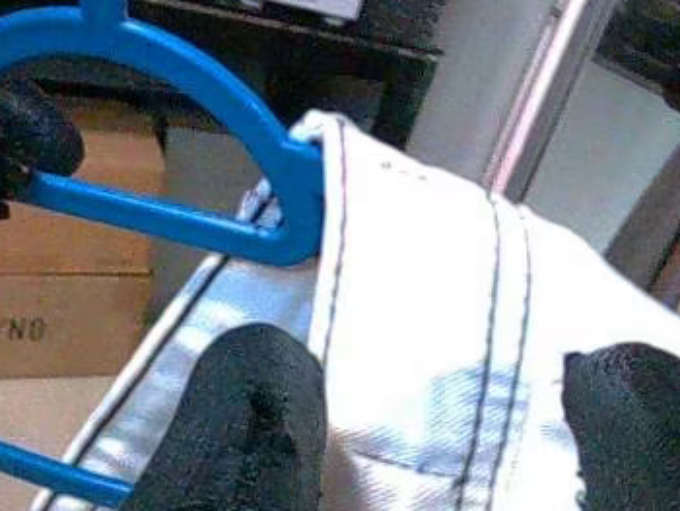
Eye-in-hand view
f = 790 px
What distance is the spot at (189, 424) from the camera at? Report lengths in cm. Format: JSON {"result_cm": 7.5}
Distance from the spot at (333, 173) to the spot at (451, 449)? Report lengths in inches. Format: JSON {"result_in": 1.8}
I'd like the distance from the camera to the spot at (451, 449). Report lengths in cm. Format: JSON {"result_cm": 10.6}
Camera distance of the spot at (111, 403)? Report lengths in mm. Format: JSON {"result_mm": 156}
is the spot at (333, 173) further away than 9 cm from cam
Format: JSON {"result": true}
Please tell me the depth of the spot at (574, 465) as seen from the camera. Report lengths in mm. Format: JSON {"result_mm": 107}
